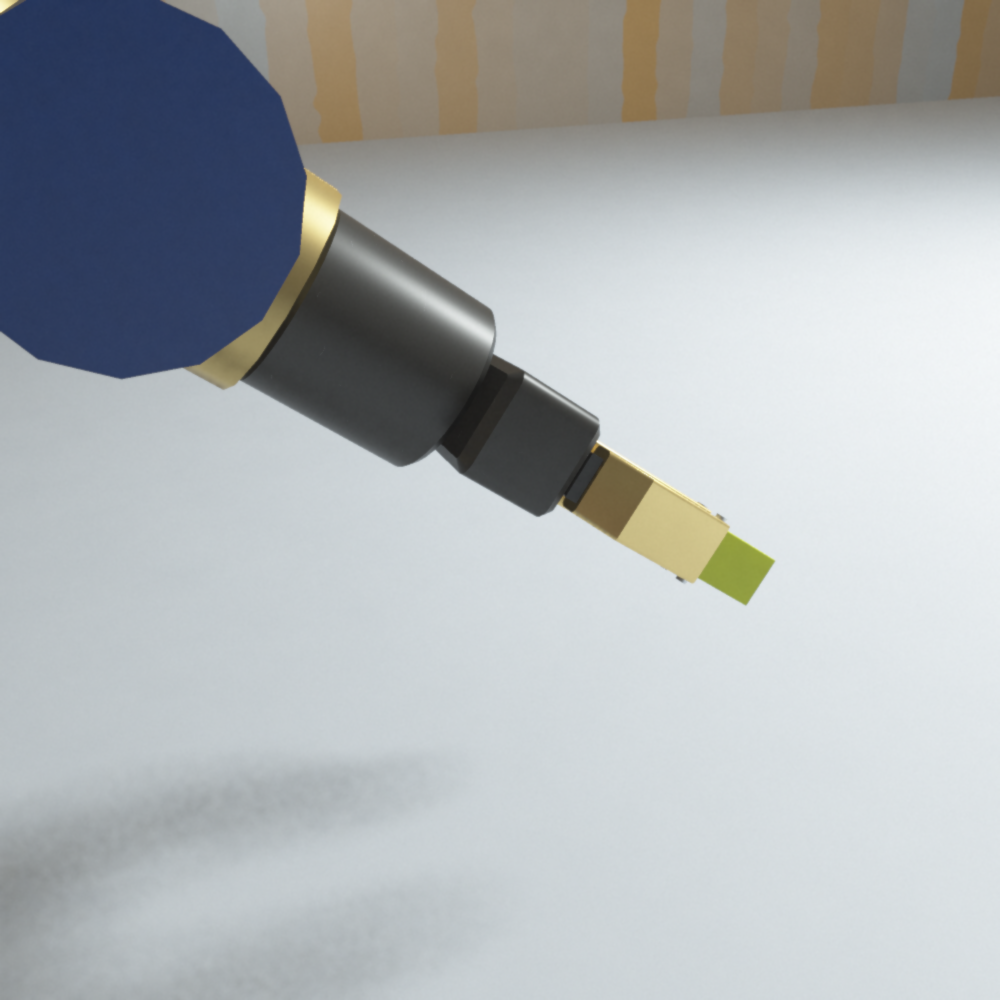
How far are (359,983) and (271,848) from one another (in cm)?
8.4

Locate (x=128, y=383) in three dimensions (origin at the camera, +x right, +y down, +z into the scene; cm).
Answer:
(-38.0, -11.9, 103.8)

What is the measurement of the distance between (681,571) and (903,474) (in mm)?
475

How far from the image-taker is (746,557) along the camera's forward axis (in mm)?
404

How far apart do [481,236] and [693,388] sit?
828 millimetres

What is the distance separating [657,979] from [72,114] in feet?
1.138

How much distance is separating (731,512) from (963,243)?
1056 millimetres

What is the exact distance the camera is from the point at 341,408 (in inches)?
13.86

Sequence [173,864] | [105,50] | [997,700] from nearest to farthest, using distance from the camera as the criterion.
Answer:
[105,50] → [173,864] → [997,700]

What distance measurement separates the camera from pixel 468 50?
126.44 inches

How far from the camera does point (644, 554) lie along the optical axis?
36.7 cm

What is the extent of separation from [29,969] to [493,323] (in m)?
0.303

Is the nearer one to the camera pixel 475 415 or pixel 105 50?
pixel 105 50

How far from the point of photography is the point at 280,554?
2.268 ft

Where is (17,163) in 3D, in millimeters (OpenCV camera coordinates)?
(-128, -89, 268)

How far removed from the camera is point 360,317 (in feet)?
1.104

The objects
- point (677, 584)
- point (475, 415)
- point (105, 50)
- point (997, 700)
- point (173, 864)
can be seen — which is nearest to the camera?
point (105, 50)

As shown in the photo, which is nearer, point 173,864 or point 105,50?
point 105,50

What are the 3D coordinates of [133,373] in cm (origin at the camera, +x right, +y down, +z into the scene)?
(-10.9, -3.8, 30.3)

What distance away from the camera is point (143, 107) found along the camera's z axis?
0.916ft

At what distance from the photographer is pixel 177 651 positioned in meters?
0.586

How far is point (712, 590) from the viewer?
0.632 meters

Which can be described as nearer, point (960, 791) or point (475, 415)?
point (475, 415)
